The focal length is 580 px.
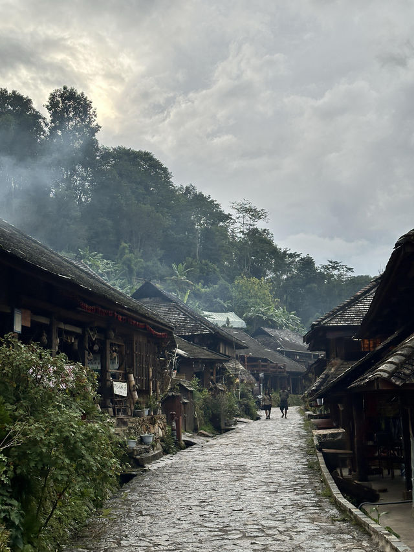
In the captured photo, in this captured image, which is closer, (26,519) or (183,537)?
(26,519)

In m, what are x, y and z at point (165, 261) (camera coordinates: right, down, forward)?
(-5.03, -1.82, 70.75)

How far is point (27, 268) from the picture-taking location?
970cm

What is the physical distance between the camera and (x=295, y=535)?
8094 millimetres

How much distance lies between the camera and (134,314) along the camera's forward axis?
14.9 metres

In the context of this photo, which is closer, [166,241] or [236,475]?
[236,475]

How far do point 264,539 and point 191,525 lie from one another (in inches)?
55.4

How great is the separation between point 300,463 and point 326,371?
6321 mm

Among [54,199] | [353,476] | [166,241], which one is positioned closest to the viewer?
[353,476]

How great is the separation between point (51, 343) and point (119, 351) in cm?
510

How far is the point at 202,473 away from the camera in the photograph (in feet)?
47.0

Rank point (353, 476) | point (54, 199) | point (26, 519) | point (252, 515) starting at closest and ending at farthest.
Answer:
1. point (26, 519)
2. point (252, 515)
3. point (353, 476)
4. point (54, 199)

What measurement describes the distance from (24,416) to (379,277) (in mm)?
16387

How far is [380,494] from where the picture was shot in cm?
1143

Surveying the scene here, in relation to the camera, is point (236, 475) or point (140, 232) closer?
point (236, 475)

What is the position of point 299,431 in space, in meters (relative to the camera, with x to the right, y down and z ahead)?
(3.91, 6.58, 24.52)

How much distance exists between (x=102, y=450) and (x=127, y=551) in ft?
4.39

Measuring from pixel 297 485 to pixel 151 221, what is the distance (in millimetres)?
54816

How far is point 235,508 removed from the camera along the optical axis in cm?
1012

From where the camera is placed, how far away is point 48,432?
21.6ft

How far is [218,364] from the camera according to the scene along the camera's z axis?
3528 cm

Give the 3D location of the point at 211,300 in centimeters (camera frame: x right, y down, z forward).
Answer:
(50, 292, 6856)

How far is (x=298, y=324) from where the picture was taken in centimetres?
7775
